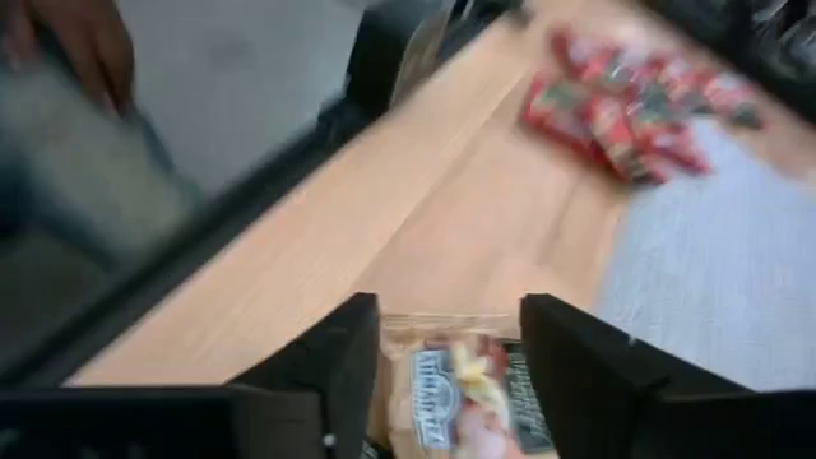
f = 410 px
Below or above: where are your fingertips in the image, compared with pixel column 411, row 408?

above

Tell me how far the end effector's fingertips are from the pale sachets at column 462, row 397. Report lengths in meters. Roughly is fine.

approx. 0.05 m

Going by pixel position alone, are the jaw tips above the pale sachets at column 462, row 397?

yes

